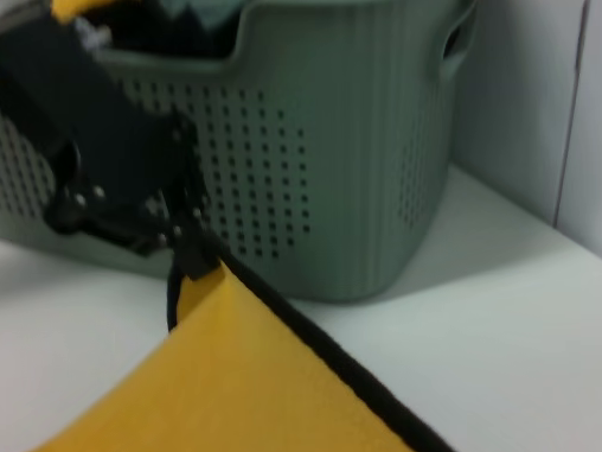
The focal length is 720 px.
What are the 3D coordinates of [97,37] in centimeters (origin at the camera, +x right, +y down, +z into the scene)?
(-11.6, -10.8, 41.6)

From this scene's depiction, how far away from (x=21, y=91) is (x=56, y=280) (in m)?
0.187

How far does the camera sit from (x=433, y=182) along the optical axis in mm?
486

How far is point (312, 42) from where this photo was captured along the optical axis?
0.344 meters

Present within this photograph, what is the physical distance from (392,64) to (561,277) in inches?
7.40

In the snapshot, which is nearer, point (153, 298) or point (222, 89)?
point (222, 89)

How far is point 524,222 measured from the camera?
509 mm

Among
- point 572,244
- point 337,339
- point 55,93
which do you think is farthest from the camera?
point 572,244

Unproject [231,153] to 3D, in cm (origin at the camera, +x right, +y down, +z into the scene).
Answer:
(-3.8, -4.0, 39.2)

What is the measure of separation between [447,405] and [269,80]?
18.5 centimetres

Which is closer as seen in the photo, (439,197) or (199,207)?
(199,207)

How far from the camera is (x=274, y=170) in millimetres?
391

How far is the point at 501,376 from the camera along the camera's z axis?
1.231 feet

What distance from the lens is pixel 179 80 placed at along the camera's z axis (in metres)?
0.376

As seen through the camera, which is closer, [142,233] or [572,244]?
[142,233]

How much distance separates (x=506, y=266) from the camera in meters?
0.462

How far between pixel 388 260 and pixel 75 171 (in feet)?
0.626

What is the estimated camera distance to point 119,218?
1.066ft

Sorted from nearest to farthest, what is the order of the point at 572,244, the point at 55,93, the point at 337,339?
1. the point at 55,93
2. the point at 337,339
3. the point at 572,244

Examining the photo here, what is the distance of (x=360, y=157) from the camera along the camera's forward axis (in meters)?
0.384

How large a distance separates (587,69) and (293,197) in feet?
0.676

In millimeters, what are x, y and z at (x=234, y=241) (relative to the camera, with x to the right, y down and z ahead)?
(-39, 9, 424)
